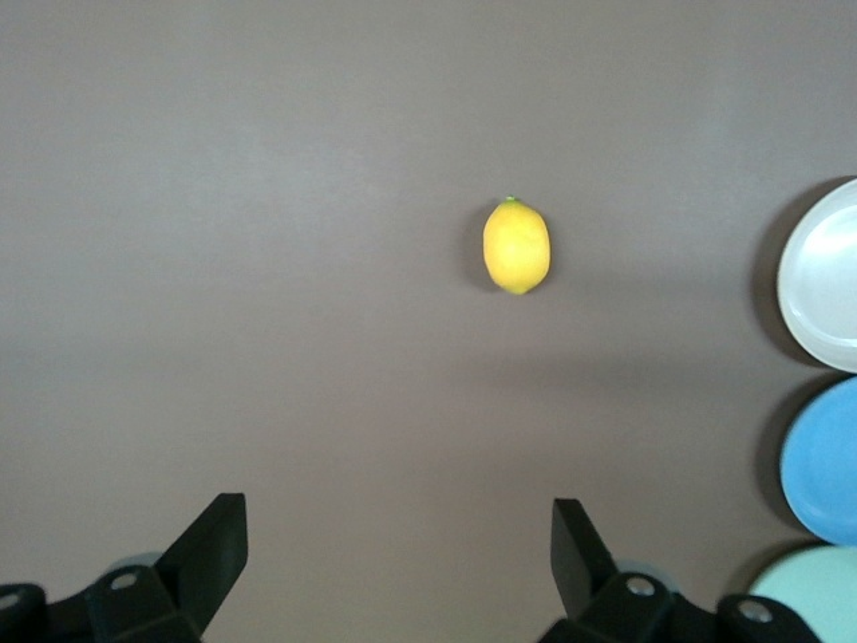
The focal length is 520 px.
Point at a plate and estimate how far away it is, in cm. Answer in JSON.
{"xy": [817, 277], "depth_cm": 52.3}
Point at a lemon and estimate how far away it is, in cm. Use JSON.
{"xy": [516, 241], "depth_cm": 47.9}
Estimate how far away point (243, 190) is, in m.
0.529
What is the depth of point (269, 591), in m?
0.609
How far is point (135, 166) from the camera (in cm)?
52.7
